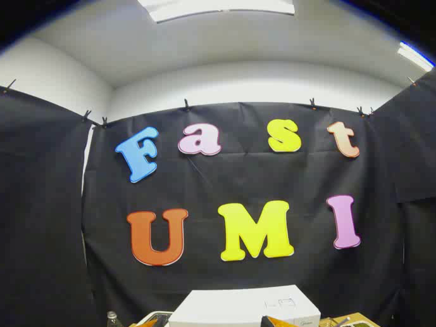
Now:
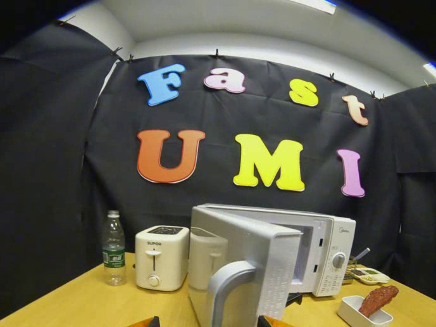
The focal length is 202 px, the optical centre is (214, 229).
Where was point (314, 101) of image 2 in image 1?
[296, 144]
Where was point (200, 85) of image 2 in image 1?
[176, 151]
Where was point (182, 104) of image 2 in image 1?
[162, 177]
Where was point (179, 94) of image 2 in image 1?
[157, 166]
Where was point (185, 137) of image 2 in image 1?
[169, 217]
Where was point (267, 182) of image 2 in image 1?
[254, 253]
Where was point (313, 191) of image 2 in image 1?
[304, 252]
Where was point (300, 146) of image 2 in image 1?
[285, 204]
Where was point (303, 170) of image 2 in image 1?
[291, 231]
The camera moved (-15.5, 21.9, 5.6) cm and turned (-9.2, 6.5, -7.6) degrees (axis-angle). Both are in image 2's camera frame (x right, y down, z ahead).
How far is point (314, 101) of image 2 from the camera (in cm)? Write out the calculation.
Same point in image 1: (296, 144)
Lens distortion: too large to triangulate
Depth ≈ 79.9 cm
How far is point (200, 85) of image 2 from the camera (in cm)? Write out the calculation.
Same point in image 1: (176, 151)
Lens distortion: too large to triangulate
Depth ≈ 78.1 cm
